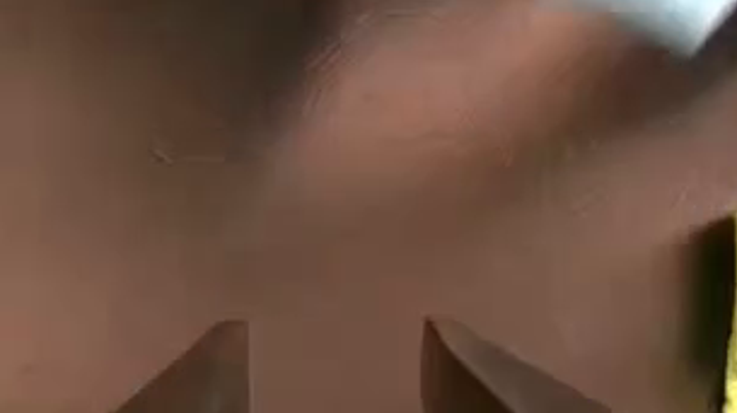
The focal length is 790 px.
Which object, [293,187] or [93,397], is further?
[293,187]

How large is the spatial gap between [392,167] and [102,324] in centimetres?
12.3

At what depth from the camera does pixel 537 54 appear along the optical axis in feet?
1.183

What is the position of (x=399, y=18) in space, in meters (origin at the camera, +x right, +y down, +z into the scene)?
(0.011, -0.075, 0.318)

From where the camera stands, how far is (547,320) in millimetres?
302

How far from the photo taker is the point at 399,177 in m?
0.286

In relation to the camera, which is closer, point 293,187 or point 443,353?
point 443,353

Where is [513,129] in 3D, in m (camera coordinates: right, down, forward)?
(0.058, -0.032, 0.332)

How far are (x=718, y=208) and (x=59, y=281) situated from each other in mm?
316

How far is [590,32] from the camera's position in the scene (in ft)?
1.280

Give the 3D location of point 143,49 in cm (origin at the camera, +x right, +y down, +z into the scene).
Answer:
(-7.2, -5.0, 24.4)

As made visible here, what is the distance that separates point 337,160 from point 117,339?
102 mm

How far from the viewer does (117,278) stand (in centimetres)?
21.1

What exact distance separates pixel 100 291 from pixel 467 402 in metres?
0.146

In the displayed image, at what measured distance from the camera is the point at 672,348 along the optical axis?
337mm

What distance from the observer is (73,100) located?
0.733ft

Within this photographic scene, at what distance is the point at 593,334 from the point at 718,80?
0.201 meters

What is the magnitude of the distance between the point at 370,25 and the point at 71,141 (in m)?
0.134

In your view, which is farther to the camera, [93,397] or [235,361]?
[93,397]

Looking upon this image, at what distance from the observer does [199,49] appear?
10.10 inches

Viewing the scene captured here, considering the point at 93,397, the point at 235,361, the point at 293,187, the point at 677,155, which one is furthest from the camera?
the point at 677,155

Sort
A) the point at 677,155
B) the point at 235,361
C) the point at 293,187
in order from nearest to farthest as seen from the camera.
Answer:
the point at 235,361
the point at 293,187
the point at 677,155

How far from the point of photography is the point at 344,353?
0.804 feet
